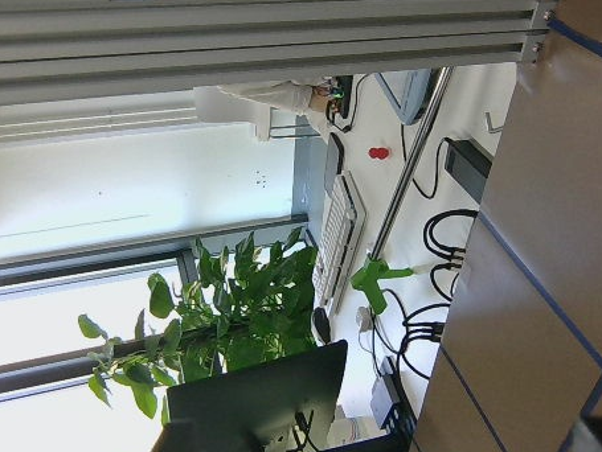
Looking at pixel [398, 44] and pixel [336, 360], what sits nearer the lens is pixel [398, 44].
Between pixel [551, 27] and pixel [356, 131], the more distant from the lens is pixel [356, 131].
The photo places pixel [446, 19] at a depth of 51 cm.
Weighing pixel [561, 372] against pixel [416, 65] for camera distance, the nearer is pixel [416, 65].
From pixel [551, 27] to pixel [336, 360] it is 73 cm.
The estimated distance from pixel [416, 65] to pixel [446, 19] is 5 cm.
